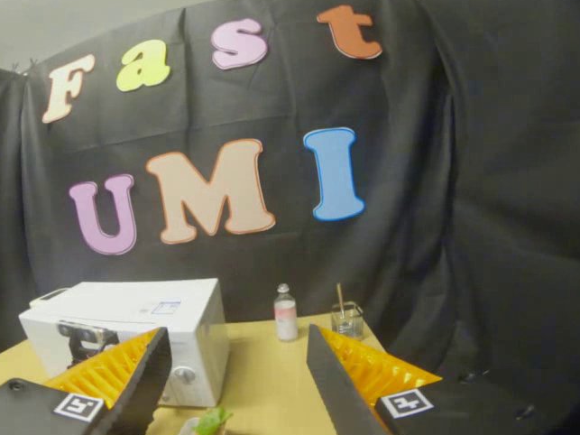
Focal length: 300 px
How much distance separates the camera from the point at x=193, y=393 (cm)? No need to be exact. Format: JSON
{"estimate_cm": 45}
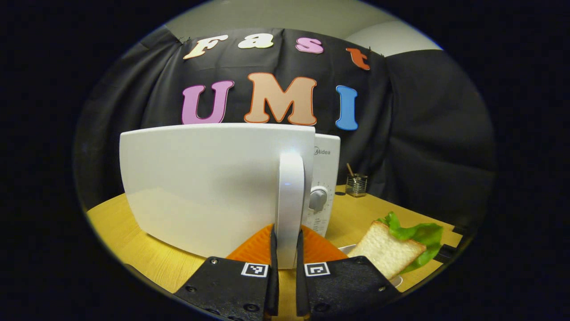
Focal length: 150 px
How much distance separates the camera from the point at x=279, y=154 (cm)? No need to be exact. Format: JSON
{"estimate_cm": 12}
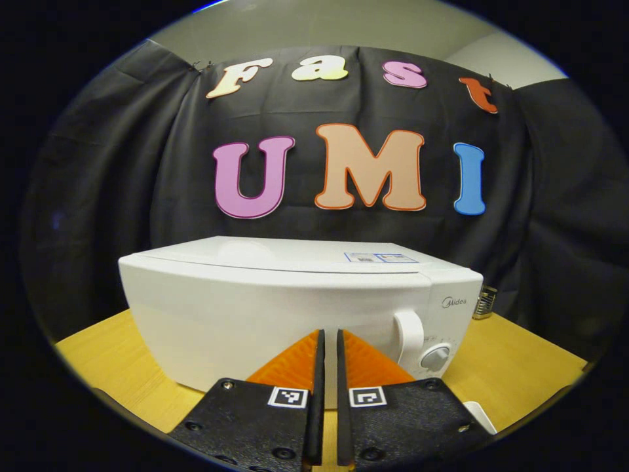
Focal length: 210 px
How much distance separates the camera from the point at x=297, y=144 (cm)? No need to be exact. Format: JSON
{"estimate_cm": 60}
